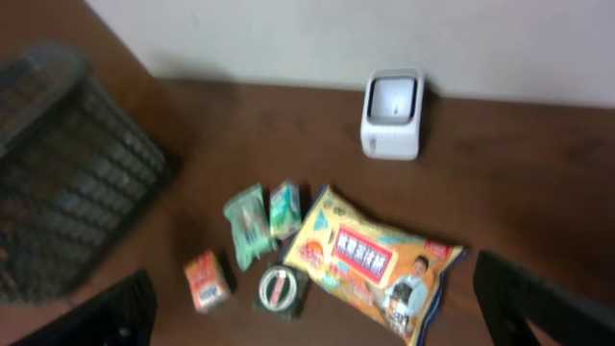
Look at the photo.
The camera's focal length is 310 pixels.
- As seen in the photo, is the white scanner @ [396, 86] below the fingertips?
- No
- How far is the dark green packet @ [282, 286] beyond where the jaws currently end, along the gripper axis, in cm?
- 25.7 centimetres
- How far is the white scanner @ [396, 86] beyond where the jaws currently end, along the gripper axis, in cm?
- 42.6 centimetres
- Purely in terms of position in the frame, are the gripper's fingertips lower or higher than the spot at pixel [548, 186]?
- Lower
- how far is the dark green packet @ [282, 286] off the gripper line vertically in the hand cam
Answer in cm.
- Down by 25.5 centimetres
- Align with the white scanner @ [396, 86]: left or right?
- Right
